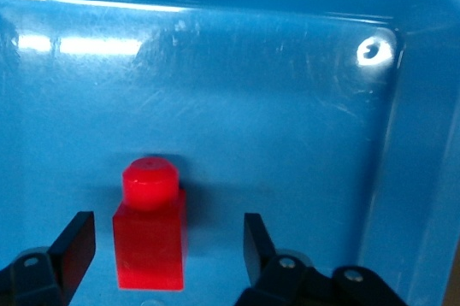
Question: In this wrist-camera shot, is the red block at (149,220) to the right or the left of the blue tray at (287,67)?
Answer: Left

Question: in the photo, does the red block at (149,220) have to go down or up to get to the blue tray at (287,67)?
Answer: Up

